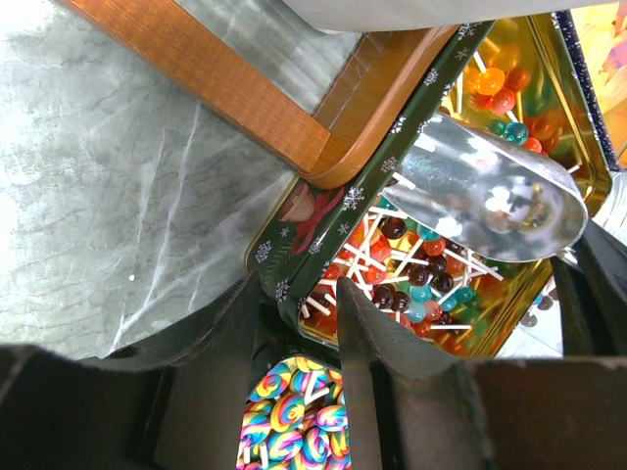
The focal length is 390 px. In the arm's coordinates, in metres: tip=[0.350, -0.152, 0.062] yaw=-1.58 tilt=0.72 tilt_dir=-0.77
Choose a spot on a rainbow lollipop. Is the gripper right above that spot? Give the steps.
Rainbow lollipop: pixel (275, 382)
Where the gripper would land: (291, 277)
Error right in the image ≈ 0.008 m (as if seen from straight overhead; perspective puts the point's pixel left of the landing spot)
Error up in the image ≈ -0.087 m
Image right, in the arm's axes = (cos(yaw), sin(yaw)) = (cos(-1.58), sin(-1.58)) = (-0.009, -1.000)
Image up, in the arm's axes = (-sin(yaw), cos(yaw)) = (1.000, -0.009)
Move = error right × image right + error up × image up = 0.008 × (-0.009, -1.000) + (-0.087) × (1.000, -0.009) = (-0.087, -0.007) m
New position = tip + move = (0.350, -0.152) + (-0.087, -0.007) = (0.263, -0.159) m
Length of the move = √((-0.087)² + (-0.007)²) = 0.087 m
Lined up (within 0.02 m)? 0.087 ≥ 0.02, so no
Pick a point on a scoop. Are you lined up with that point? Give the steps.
Scoop: pixel (491, 195)
Where the gripper would land: (291, 277)
Error right in the image ≈ 0.097 m
Error up in the image ≈ 0.025 m
Image right, in the arm's axes = (cos(yaw), sin(yaw)) = (cos(-1.58), sin(-1.58)) = (-0.009, -1.000)
Image up, in the arm's axes = (-sin(yaw), cos(yaw)) = (1.000, -0.009)
Move = error right × image right + error up × image up = 0.097 × (-0.009, -1.000) + 0.025 × (1.000, -0.009) = (0.024, -0.097) m
New position = tip + move = (0.350, -0.152) + (0.024, -0.097) = (0.374, -0.249) m
Length of the move = √(0.024² + (-0.097)²) = 0.100 m
Lined up (within 0.02 m)? 0.100 ≥ 0.02, so no
